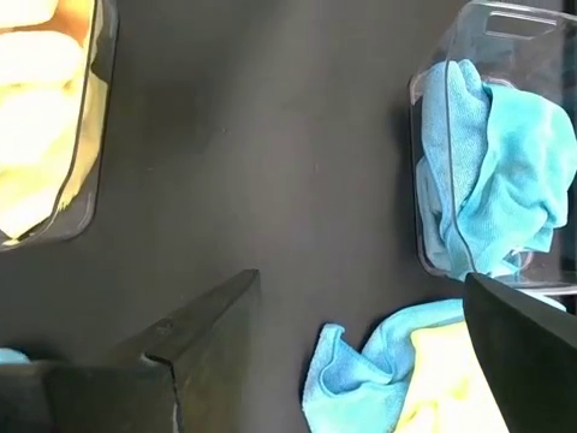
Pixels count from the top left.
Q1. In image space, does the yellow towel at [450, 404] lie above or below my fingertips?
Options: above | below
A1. below

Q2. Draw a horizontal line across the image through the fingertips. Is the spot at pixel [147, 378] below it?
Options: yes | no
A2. yes

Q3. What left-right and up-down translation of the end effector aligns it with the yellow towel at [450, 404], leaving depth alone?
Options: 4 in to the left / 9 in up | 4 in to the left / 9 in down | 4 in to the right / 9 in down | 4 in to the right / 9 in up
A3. 4 in to the right / 9 in down

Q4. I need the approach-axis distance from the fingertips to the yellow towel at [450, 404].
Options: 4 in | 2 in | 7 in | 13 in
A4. 7 in

